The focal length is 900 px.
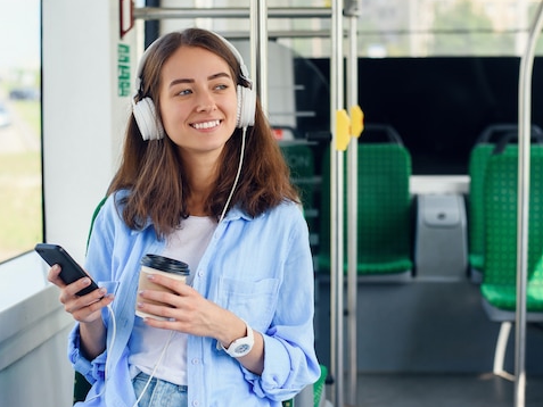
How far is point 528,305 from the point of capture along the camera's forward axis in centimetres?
353

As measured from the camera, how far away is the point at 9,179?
8.16ft

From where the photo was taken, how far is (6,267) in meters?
2.35

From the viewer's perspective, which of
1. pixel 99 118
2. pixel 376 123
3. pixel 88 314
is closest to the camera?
pixel 88 314

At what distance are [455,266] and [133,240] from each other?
9.45ft

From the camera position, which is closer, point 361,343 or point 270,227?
point 270,227

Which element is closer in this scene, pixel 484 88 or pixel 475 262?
pixel 475 262

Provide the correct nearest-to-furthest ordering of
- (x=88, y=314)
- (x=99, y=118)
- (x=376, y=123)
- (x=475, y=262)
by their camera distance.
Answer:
(x=88, y=314) → (x=99, y=118) → (x=475, y=262) → (x=376, y=123)

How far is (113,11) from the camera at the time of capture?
8.41 ft

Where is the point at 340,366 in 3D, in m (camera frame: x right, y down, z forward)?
(0.23, 0.55, 3.03)

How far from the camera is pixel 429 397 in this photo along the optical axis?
4030 millimetres

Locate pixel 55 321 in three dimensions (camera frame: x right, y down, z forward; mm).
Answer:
(-530, 289, 2200)

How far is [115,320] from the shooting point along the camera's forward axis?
161 cm

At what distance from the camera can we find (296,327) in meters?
1.62

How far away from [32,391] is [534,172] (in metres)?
2.42

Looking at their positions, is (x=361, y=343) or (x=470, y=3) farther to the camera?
(x=470, y=3)

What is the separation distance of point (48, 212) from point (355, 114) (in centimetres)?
114

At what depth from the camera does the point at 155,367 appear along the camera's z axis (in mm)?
1551

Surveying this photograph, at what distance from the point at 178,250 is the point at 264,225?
0.54ft

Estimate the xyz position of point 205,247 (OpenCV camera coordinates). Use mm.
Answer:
(-121, 80, 1641)

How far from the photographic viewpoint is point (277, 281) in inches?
63.8

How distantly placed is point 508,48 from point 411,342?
8.91 ft

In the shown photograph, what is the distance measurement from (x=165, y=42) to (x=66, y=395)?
1083mm
